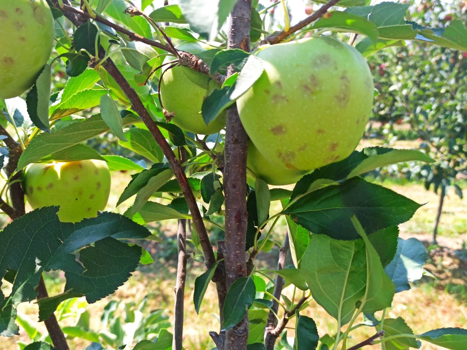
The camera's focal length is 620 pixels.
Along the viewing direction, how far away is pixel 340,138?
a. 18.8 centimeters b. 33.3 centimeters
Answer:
b
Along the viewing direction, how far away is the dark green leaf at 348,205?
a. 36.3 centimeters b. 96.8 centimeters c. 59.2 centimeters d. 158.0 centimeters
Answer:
a
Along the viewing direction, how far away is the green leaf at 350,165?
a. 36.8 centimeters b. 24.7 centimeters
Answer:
a
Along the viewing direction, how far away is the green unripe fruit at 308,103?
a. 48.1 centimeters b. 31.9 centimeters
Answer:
b
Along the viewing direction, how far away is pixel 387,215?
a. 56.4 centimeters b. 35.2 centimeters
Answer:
b
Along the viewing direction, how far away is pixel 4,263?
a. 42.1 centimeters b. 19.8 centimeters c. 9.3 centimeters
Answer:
a
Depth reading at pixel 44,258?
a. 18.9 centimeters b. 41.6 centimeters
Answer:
b
